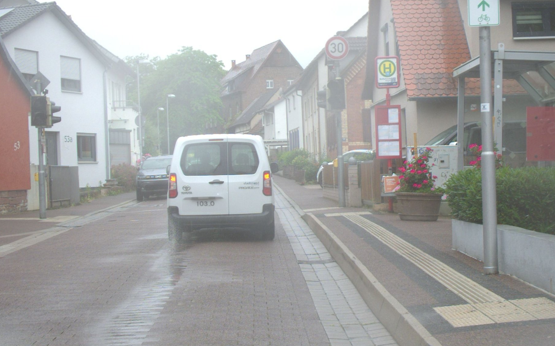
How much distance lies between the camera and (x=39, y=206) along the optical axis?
99.0ft

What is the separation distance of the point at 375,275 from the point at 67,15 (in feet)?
109

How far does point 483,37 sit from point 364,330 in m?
17.8

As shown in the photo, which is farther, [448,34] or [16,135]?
[16,135]

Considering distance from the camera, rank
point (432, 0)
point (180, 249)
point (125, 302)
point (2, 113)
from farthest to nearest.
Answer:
point (2, 113) > point (180, 249) > point (432, 0) > point (125, 302)

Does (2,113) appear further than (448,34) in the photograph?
Yes

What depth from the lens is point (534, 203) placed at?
35.4 feet

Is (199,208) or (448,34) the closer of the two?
(199,208)

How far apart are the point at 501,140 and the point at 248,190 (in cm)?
468

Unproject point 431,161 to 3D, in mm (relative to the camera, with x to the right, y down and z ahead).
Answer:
(2658, -199, 18054)

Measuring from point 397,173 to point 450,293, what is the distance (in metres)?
11.8

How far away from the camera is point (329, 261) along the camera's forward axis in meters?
14.6

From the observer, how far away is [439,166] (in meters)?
20.7

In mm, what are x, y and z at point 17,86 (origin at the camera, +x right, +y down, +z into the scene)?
(-7225, -2399, 29167)

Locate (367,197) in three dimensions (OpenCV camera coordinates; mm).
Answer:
(2153, 594, 25146)

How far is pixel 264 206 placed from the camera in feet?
54.6

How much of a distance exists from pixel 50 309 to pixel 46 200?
21.0m

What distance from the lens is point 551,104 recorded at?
17.0 metres

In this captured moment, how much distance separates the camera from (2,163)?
28376 mm

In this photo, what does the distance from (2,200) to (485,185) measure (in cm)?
2013

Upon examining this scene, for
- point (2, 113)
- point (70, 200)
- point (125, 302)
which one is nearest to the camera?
point (125, 302)

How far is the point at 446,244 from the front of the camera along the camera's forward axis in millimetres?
13513

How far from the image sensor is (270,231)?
676 inches
